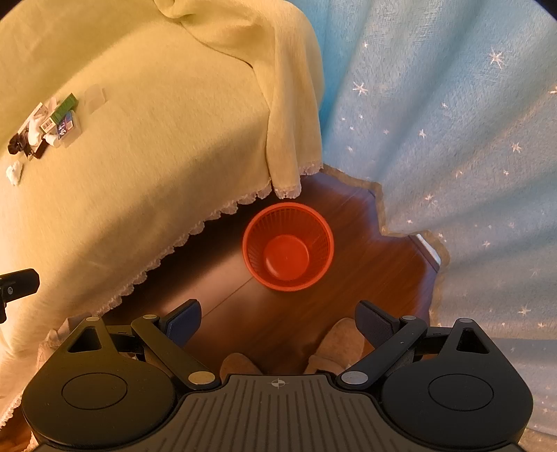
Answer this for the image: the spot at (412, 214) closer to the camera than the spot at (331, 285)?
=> Yes.
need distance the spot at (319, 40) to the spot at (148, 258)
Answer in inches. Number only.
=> 26.7
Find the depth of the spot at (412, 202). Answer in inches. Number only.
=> 21.7
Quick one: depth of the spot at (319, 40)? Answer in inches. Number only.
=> 18.4
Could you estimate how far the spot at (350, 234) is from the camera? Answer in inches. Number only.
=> 35.3
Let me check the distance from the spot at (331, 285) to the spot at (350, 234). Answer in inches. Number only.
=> 7.5
